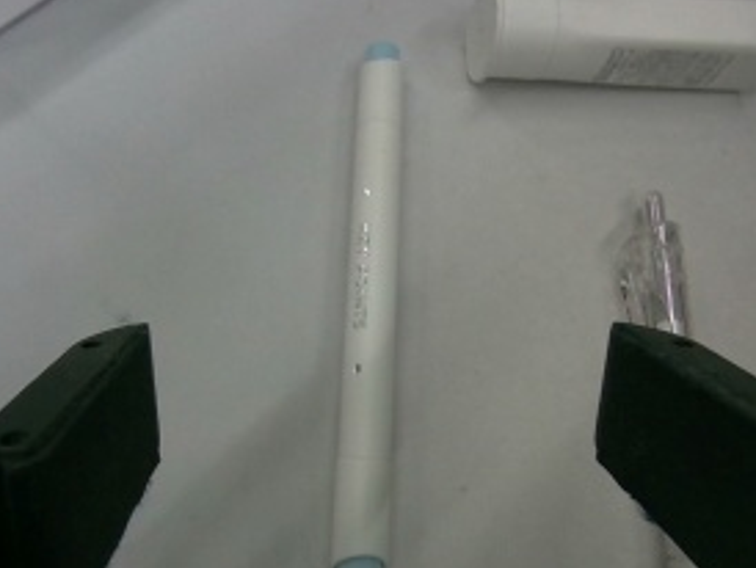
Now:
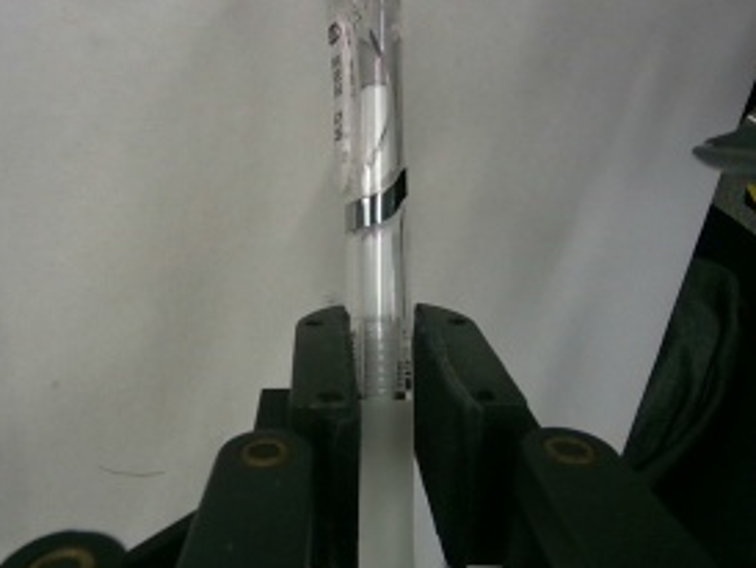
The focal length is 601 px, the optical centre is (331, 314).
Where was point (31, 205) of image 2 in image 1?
[468, 314]
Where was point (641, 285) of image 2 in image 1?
out of view
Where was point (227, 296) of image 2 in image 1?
hidden
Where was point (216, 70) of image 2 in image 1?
[647, 223]
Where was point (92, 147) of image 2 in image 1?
[527, 272]
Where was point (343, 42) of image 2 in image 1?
moved
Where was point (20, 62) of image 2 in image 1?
[477, 185]
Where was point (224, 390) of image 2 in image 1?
[620, 543]
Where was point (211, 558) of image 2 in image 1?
on the gripper
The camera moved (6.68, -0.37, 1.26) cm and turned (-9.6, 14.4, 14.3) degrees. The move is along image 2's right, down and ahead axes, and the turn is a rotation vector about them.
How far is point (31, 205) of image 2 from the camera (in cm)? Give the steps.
Same point in image 1: (468, 314)
Lens distortion: small
Corrected for the turn = (468, 314) rotated by (9.6, -14.4, -14.3) degrees = (300, 199)
Disparity in x = 300 - 31 = 269 px
Pixels from centre = 300 - 331 = -31 px
Depth = (focal length · move right - pixels from centre · move ahead) / disparity = (601 · 6.68 - (-31) · 1.26) / 269 = (4014.68 - (-39.06)) / 269 = 4053.74 / 269 = 15.1 cm
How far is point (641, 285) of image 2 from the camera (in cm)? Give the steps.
Same point in image 1: out of view, so can't triangulate
Depth by eye ≈ 18.9 cm
